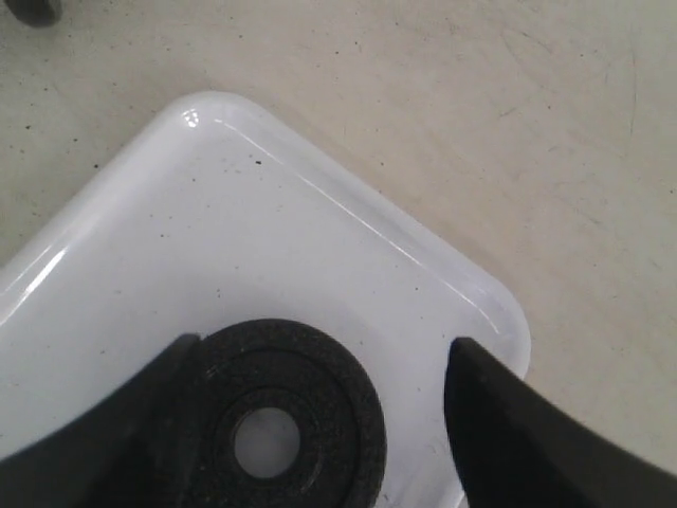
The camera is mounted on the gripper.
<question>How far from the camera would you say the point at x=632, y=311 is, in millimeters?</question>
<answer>~256 mm</answer>
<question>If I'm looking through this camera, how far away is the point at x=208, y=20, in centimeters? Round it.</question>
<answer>~26 cm</answer>
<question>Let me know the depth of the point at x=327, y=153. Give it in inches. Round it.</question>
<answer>~10 in</answer>
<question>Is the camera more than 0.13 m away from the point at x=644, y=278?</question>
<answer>Yep</answer>
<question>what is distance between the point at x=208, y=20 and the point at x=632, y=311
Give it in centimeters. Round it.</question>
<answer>~25 cm</answer>
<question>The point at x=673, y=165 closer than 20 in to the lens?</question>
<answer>Yep</answer>
